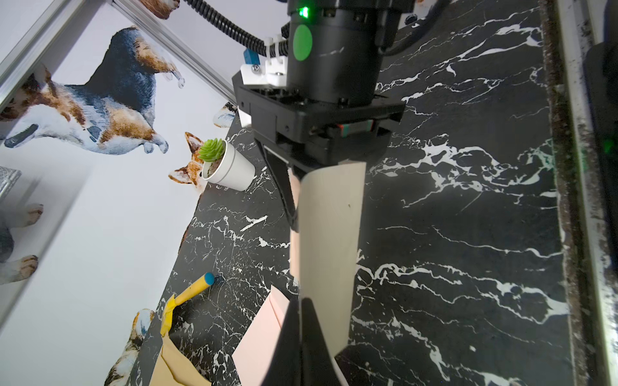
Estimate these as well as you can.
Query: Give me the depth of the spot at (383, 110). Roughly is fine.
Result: Around 11 cm.
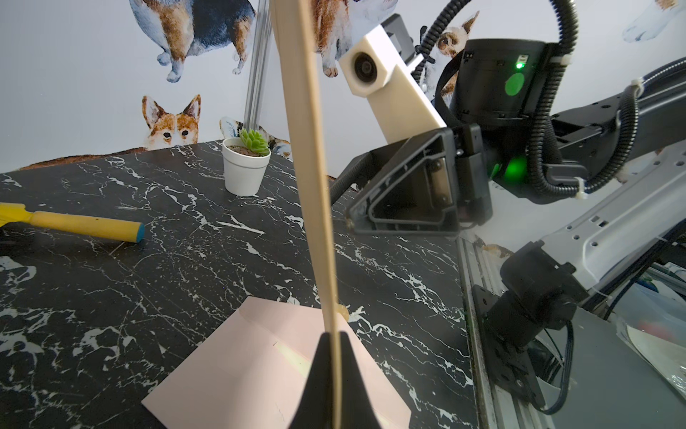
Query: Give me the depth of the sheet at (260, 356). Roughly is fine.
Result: Around 25 cm.
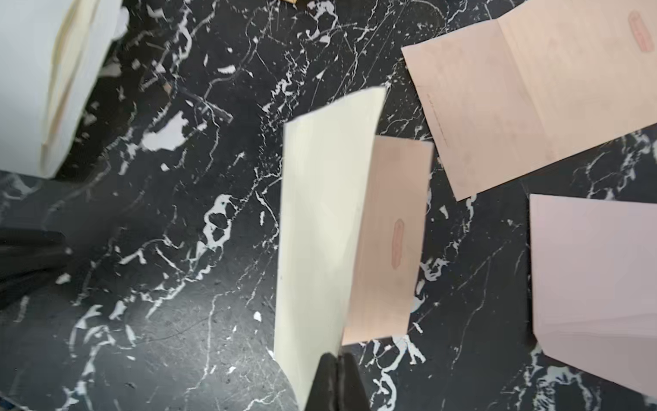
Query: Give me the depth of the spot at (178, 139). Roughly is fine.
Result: Around 25 cm.
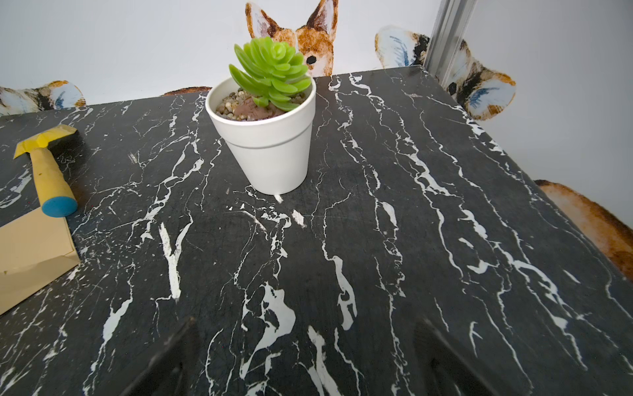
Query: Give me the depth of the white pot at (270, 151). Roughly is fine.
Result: Around 18 cm.
